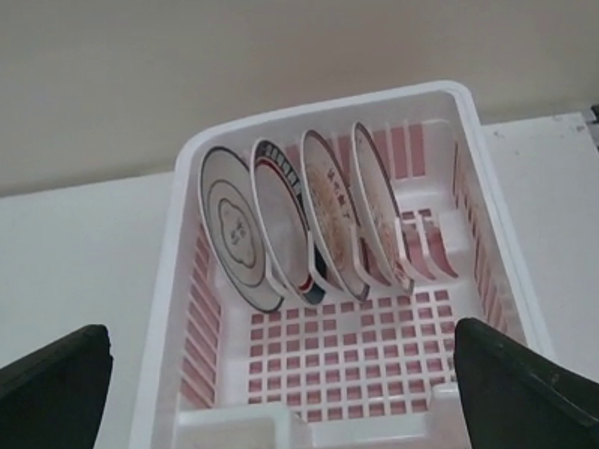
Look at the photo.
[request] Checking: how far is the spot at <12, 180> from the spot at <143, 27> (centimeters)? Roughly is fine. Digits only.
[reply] 35
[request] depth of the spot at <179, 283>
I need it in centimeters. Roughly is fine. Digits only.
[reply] 53
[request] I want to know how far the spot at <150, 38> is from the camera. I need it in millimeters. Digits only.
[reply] 714
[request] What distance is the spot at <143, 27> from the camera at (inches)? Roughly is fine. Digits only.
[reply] 28
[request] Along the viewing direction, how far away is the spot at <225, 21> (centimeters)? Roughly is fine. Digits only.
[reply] 70
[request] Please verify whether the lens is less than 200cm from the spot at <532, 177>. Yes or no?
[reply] yes
